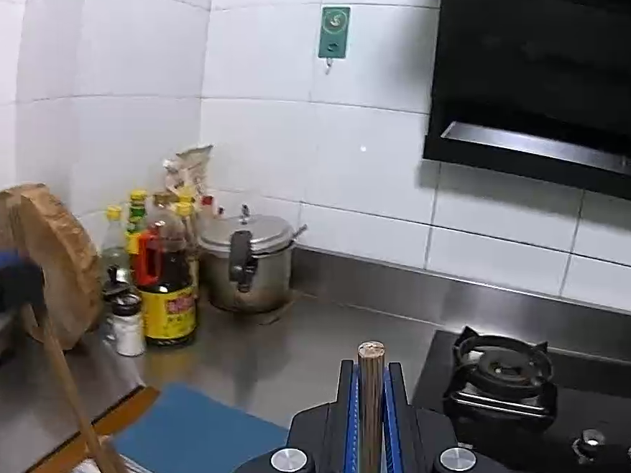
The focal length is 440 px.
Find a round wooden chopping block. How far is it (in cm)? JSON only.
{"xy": [40, 221], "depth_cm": 60.8}
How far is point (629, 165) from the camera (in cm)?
78.3
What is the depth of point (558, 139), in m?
0.818
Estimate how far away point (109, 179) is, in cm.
83.9
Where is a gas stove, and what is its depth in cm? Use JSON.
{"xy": [539, 409], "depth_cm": 70.3}
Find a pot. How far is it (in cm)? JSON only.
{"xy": [248, 250], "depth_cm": 84.9}
